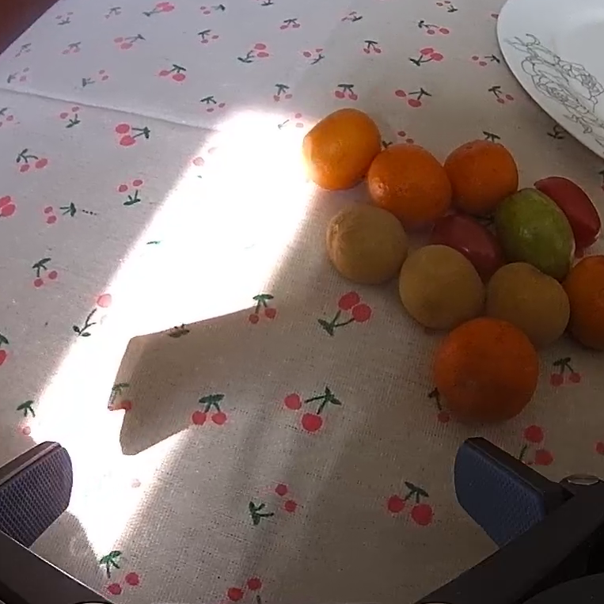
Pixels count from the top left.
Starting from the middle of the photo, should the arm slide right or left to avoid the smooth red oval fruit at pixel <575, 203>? left
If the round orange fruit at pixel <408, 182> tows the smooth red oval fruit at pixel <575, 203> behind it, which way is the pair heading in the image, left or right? left
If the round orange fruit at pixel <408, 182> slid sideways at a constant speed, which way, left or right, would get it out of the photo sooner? right
